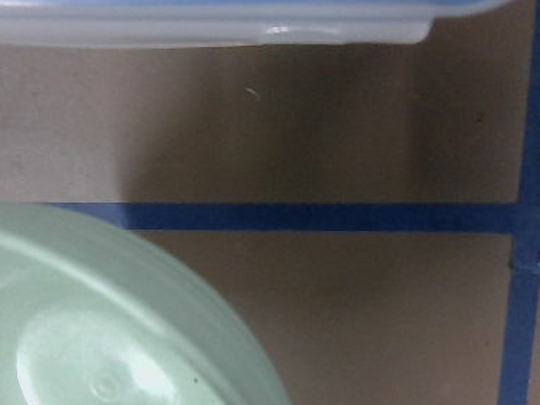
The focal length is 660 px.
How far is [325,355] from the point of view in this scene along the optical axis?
0.786ft

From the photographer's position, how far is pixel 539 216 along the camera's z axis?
217mm

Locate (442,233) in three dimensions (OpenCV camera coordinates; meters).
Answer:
(0.057, 0.010, 0.222)

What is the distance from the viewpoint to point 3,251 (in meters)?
0.153

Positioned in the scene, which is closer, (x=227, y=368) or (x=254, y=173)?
(x=227, y=368)

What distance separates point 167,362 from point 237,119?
3.29 inches

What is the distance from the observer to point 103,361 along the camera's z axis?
180mm

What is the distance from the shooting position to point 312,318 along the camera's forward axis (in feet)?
0.772

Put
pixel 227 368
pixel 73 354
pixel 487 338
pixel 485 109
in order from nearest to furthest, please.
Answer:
pixel 227 368, pixel 73 354, pixel 485 109, pixel 487 338

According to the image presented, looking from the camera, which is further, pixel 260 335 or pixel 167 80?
pixel 260 335

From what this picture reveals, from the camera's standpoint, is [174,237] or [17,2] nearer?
[17,2]

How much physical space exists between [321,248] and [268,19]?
4.22 inches

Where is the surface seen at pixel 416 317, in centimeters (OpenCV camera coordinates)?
(5.1, 4.0, 23.1)

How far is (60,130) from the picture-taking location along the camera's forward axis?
0.740 feet

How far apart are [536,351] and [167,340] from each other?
163mm

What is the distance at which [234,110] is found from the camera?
217mm

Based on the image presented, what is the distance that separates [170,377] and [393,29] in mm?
106

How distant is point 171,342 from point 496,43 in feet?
0.467

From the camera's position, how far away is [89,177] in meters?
0.229

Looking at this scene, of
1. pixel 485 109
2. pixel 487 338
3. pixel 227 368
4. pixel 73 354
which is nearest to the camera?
pixel 227 368

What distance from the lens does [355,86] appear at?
0.211m

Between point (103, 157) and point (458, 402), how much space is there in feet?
0.507

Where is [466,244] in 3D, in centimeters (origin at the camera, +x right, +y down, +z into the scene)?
(6.5, 1.4, 22.2)
